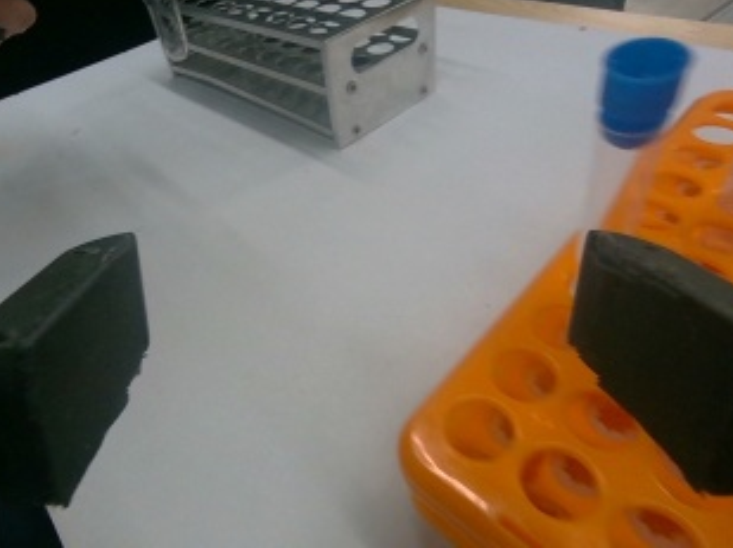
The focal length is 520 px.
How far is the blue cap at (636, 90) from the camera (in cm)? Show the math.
Real size ≈ 1.4 cm
Edges: (605, 79), (673, 103)
Size in pixels = √((673 - 605)² + (103 - 79)²) = 72 px
Distance = focal length × real size / size in pixels = 520 × 1.4 / 72 = 10.1 cm
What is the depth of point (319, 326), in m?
0.240
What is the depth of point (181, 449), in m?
0.204
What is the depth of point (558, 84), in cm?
37.1
